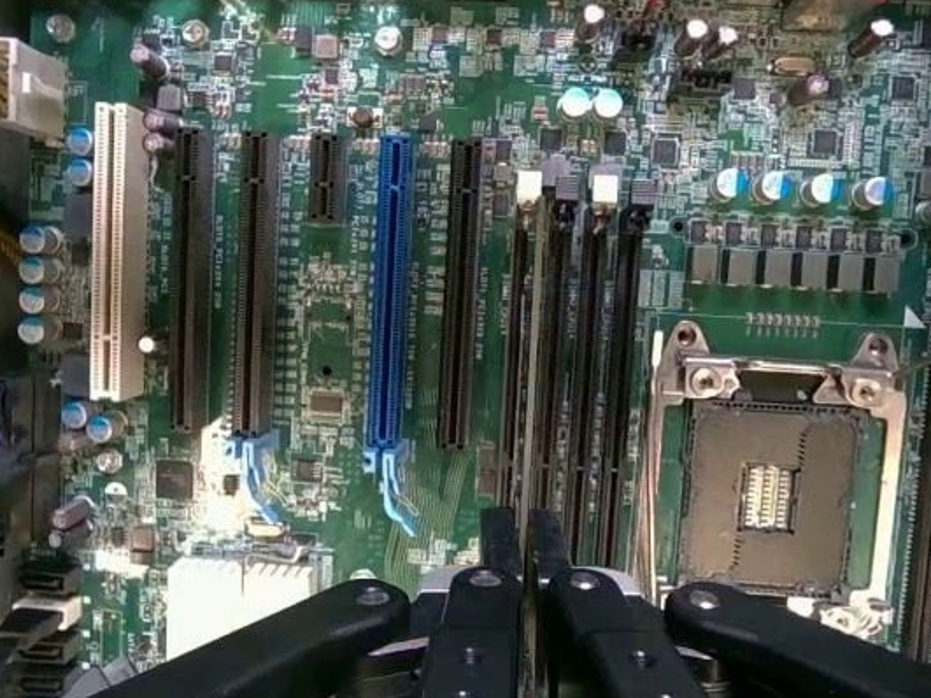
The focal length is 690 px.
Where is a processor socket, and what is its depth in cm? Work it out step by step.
Location: (775, 493)
Edges: (646, 457), (900, 472)
Size in pixels = √((900 - 646)² + (472 - 457)²) = 254 px
Actual size ≈ 7.6 cm
Distance = focal length · actual size / size in pixels = 690 · 7.6 / 254 = 20.6 cm
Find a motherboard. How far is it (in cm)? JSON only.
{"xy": [325, 327], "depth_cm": 20.8}
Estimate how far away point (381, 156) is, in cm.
19.6
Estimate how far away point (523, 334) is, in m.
0.20
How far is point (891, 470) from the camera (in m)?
0.20
